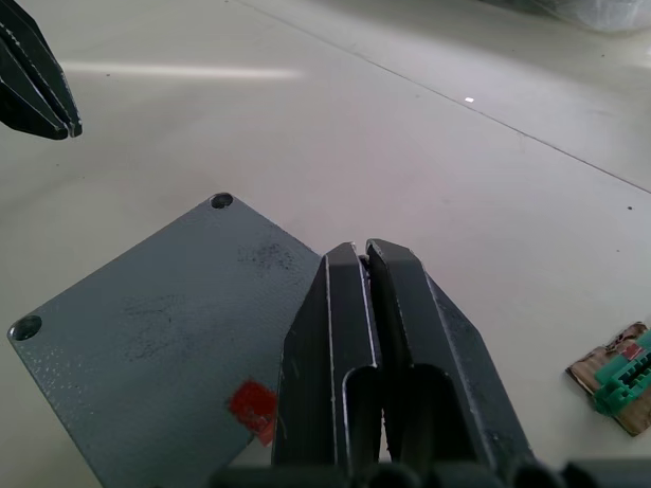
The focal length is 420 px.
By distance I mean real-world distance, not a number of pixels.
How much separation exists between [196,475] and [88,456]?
0.029 metres

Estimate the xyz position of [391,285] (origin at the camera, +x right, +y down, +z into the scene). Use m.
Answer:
(0.012, 0.008, 0.077)

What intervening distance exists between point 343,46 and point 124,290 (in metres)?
0.290

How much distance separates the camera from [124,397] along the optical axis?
0.323ft

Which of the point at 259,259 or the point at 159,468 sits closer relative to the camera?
the point at 159,468

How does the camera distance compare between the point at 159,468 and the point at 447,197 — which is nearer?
the point at 159,468

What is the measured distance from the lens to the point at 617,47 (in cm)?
32.1

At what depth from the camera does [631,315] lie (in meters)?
0.163

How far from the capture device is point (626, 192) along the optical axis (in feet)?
0.694

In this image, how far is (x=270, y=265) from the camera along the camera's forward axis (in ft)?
0.400

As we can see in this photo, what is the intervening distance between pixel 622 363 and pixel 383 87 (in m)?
0.221

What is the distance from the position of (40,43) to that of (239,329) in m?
0.128

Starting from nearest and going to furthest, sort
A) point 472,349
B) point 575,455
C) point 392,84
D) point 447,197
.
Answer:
point 472,349
point 575,455
point 447,197
point 392,84

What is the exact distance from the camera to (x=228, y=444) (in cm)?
9.0

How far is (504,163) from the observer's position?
231 mm

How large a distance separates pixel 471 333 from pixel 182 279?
83 millimetres

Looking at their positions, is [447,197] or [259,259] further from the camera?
[447,197]

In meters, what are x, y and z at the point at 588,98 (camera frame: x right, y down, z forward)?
(0.174, -0.096, 0.273)

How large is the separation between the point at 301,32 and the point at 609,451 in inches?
14.08

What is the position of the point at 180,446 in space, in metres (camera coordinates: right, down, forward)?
(-0.032, 0.045, 0.091)

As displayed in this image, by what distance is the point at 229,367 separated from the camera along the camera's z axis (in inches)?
4.00

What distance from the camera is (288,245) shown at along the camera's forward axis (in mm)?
129

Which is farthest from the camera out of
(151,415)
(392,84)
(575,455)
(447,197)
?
(392,84)
